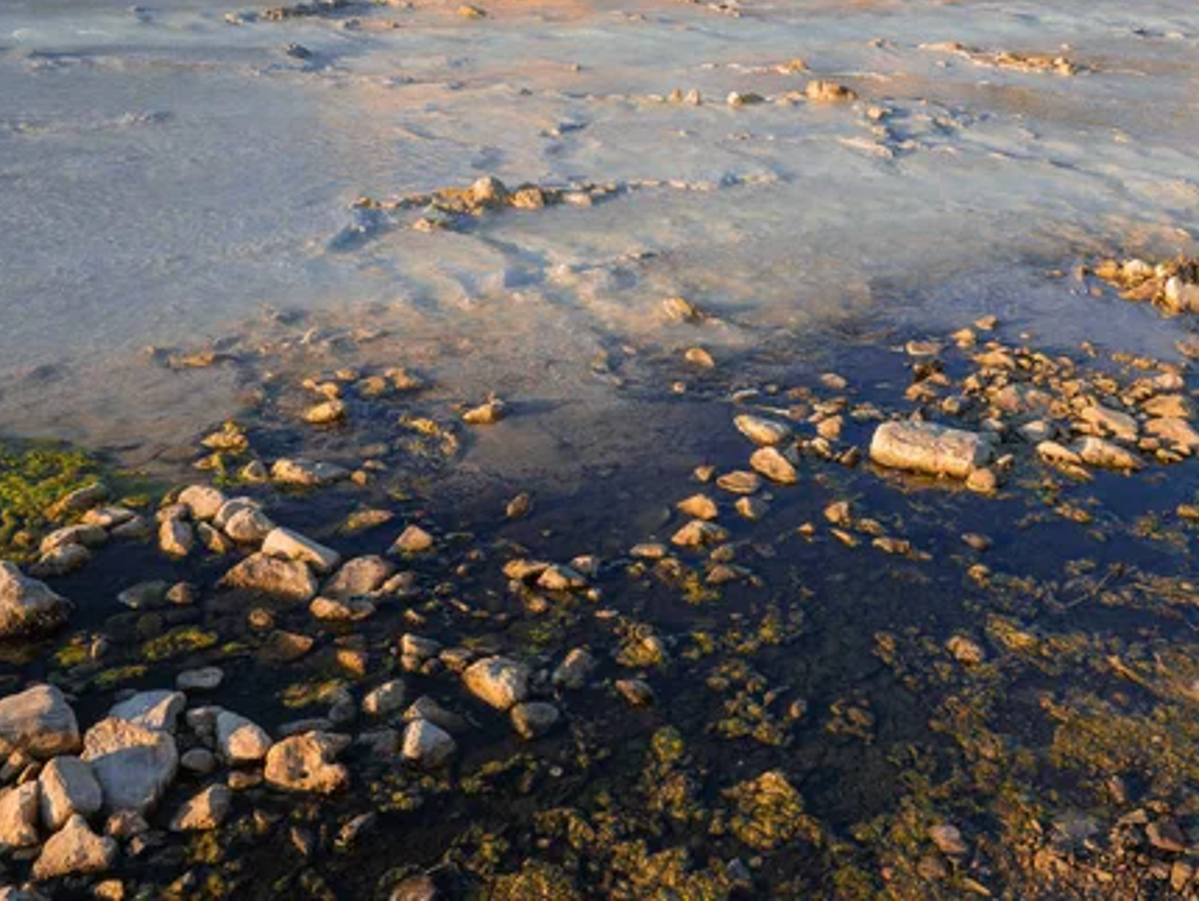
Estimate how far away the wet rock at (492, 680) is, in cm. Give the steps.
Opposite edges: (462, 680), (530, 680)
True size ~ 14.5 cm
Size in the image = 530 - 462 = 68 px
Focal length ~ 1380 px
Distance = focal length * true size / size in the image = 1380 * 14.5 / 68 = 294.3 cm
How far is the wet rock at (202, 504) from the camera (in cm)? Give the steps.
Opposite edges: (177, 501), (226, 501)
True size ~ 12.4 cm
Size in the image = 226 - 177 = 49 px
Distance = focal length * true size / size in the image = 1380 * 12.4 / 49 = 349.2 cm
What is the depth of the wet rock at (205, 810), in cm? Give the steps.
Opposite edges: (172, 829), (227, 784)
True size ~ 13.0 cm
Size in the image = sqrt((227 - 172)**2 + (829 - 784)**2) = 71 px
Distance = focal length * true size / size in the image = 1380 * 13.0 / 71 = 252.7 cm
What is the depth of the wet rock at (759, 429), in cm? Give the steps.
Opposite edges: (733, 421), (792, 437)
True size ~ 18.5 cm
Size in the image = sqrt((792 - 733)**2 + (437 - 421)**2) = 61 px
Distance = focal length * true size / size in the image = 1380 * 18.5 / 61 = 418.5 cm
